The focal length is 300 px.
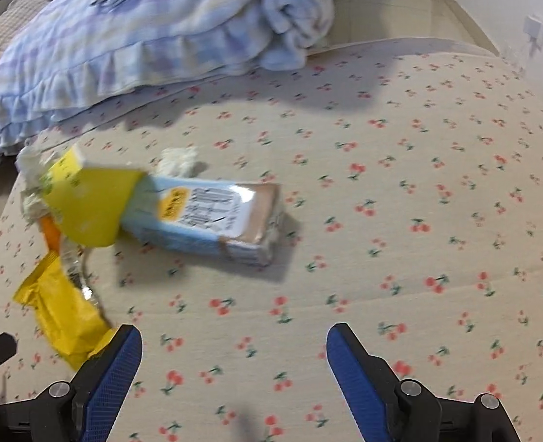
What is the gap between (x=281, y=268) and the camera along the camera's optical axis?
20.8 centimetres

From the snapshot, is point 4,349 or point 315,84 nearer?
point 4,349

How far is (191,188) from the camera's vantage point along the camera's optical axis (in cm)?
21.2

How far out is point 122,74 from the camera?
27.9 cm

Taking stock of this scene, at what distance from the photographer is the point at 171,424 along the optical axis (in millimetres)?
160

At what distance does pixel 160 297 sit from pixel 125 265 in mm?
49

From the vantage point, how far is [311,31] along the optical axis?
24.5cm

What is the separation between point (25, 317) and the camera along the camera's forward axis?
22.0cm

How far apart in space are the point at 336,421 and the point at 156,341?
0.14m

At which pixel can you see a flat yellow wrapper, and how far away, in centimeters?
(62,312), 19.7 centimeters

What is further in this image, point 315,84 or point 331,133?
point 315,84

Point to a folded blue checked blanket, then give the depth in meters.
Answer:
(183,4), 0.244 meters

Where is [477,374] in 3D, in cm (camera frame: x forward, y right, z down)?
(14.5, 14.1, 9.5)

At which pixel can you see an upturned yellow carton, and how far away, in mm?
[87, 204], 174 mm

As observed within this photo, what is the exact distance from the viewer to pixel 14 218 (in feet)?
0.99

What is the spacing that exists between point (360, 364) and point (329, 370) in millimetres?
97

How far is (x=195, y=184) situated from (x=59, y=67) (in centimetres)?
32.1

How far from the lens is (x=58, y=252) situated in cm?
23.6

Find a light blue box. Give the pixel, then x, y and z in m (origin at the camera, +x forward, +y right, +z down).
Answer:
[208, 220], at (0.197, -0.042, -0.001)

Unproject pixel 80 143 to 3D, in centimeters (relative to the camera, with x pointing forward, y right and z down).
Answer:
(34.4, -25.9, -11.5)

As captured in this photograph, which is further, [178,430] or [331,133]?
[331,133]
